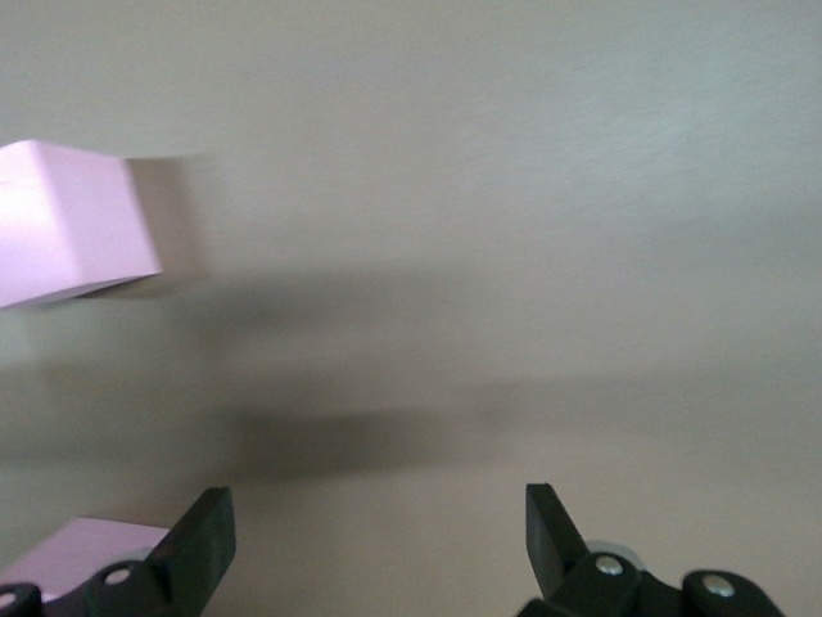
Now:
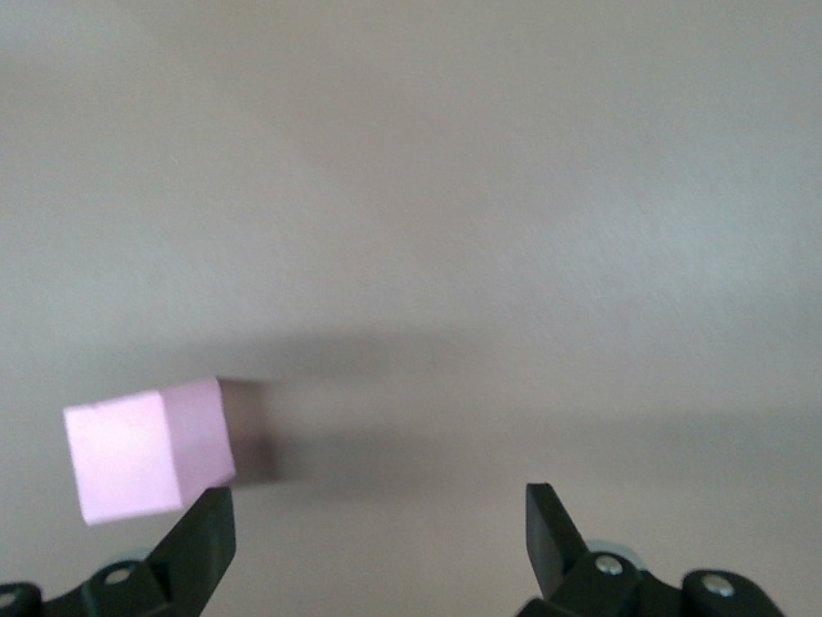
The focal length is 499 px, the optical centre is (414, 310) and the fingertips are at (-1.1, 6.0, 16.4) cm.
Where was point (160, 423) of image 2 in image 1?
[41, 186]
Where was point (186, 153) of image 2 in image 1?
out of view
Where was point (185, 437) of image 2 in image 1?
[81, 214]
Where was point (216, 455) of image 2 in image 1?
[128, 246]
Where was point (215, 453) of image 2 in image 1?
[126, 243]
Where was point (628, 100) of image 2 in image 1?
out of view
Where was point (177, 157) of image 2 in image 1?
out of view
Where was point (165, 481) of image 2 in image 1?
[56, 260]
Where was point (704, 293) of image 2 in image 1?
out of view
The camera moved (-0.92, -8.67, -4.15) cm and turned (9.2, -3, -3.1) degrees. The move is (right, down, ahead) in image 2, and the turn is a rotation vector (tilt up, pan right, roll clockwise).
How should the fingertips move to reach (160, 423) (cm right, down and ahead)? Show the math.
Same point in image 1: (41, 186)
Lens distortion: small
Without the rotation = (41, 186) rotated by (-9.2, 3, 3.1) degrees = (95, 253)
Shift in y = 253 - 423 = -170 px
Pixels from centre = 253 - 310 = -57 px
Depth = (focal length × move down - pixels from centre × move ahead) / shift = (499 × (-8.67) - (-57) × (-4.15)) / (-170) = (-4326.33 - 236.55) / (-170) = -4562.88 / (-170) = 26.8 cm
Right of the camera = (x - centre x) × depth / focal length = (160 - 414) × 26.8 / 499 = -13.6 cm
Down from the camera = (y - centre y) × depth / focal length = (423 - 310) × 26.8 / 499 = 6.1 cm
Offset = (right, down, depth) - fingertips = (-13.6, 6.1, 26.8) - (-1.1, 6.0, 16.4) = (-12.5, 0.1, 10.4) cm
Would the fingertips close on that exact spot? no
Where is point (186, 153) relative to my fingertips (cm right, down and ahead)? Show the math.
Same point in image 1: out of view, so can't triangulate
Depth by eye ≈ 31.7 cm
Right of the camera ≈ -14.6 cm
Down from the camera ≈ -10.1 cm
Offset = (right, down, depth) - fingertips = (-14.6, -10.1, 31.7) - (-1.1, 6.0, 16.4) = (-13.5, -16.1, 15.3) cm
Would the fingertips close on that exact spot? no
